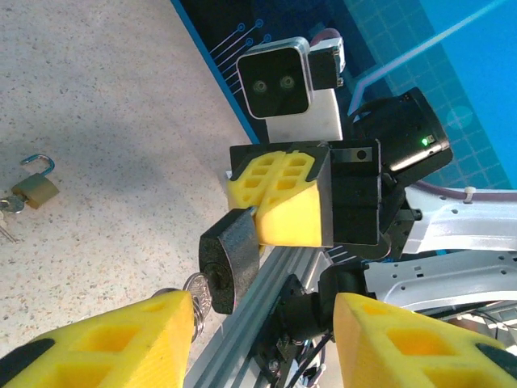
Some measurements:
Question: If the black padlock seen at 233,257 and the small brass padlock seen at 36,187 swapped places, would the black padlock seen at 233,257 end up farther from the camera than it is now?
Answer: yes

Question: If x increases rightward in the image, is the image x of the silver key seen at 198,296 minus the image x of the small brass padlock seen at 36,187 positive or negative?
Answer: positive

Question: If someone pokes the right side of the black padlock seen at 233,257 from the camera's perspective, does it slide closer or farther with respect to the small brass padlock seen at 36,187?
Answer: closer

